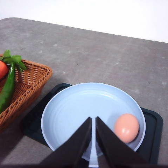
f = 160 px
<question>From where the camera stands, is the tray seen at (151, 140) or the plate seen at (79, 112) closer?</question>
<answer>the tray</answer>
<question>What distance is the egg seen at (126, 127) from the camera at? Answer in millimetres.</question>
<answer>approximately 275 mm</answer>
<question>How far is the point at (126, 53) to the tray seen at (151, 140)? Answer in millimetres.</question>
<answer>approximately 346 mm</answer>
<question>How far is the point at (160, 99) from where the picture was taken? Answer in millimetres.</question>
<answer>approximately 386 mm</answer>
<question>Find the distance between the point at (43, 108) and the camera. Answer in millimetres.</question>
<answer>approximately 370 mm</answer>
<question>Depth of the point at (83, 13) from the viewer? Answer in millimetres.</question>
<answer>approximately 716 mm</answer>
